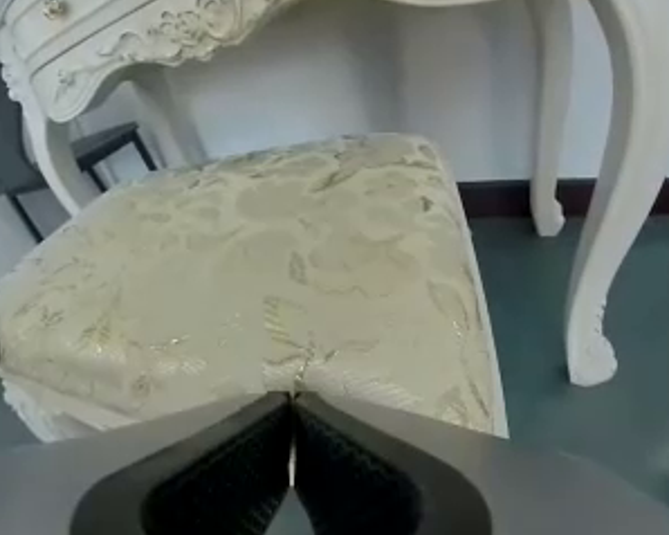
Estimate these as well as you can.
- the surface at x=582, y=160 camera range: 67.3 cm
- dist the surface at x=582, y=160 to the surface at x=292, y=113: 70.3 cm
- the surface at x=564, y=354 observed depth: 54.1 cm
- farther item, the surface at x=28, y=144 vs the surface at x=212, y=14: the surface at x=28, y=144
